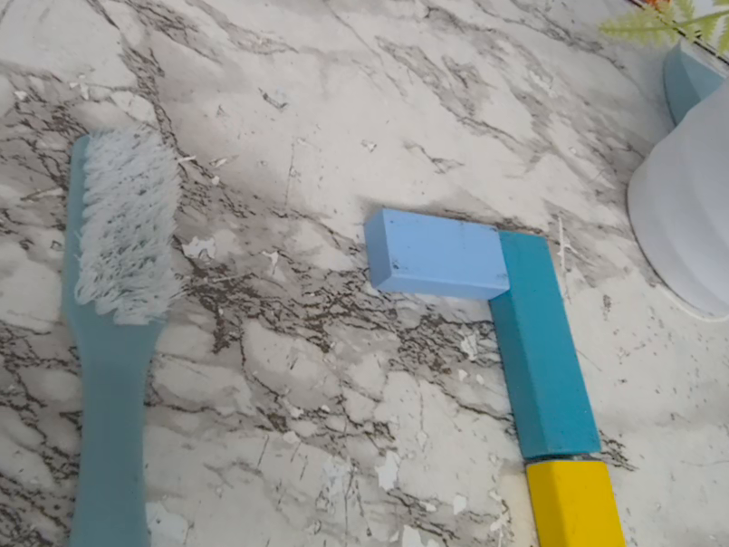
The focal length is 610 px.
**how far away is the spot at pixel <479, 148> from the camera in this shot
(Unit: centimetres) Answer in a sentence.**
Its depth is about 32.1 cm.

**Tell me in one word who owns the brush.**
Unknown

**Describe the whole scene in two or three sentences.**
A brush with white bristles lies on the left of a marble-patterned surface. Three coloured blocks are laid end to end in a bent line to the right of it. A white rounded object and some leafy greenery are partly visible at the right edge.

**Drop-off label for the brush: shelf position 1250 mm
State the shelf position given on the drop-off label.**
The shelf position on the label is 1250 mm.

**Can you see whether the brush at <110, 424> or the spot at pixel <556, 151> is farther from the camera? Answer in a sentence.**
It would be the spot at pixel <556, 151>.

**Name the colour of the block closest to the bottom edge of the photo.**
Bright yellow

